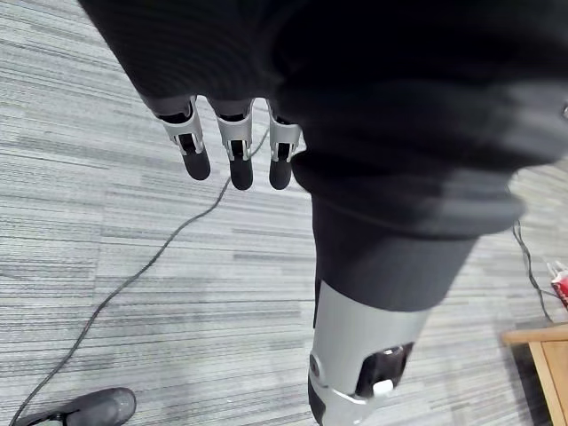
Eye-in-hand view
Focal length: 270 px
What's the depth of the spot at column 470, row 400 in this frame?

32.1 in

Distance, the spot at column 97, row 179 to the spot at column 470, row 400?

47.6 in

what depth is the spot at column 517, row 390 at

36.2 in

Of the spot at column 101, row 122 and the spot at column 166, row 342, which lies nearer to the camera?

The spot at column 166, row 342

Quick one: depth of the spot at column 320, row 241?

2.7 in

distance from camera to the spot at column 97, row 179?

25.0 in

